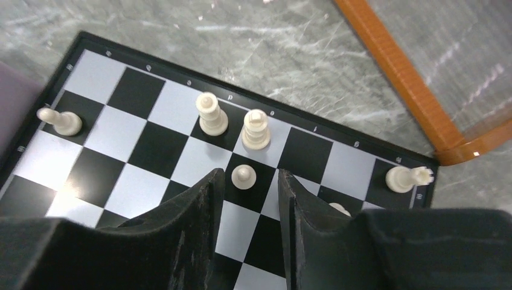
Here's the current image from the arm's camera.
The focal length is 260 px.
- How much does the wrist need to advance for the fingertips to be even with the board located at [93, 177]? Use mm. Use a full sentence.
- Counting only the direction the gripper points, the board located at [93, 177] is ahead of the jaw tips by 10 mm.
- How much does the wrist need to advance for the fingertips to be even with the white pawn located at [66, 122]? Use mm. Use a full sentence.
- Counting only the direction the gripper points, the white pawn located at [66, 122] is ahead of the jaw tips by 37 mm.
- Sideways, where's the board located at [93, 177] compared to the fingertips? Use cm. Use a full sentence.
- Centering the tool tip on the board located at [93, 177] calls for a sideways translation of 10 cm to the left.
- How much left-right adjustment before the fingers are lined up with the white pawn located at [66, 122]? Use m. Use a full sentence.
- Lining my fingers up with the white pawn located at [66, 122] takes a sideways move of 0.12 m to the left.
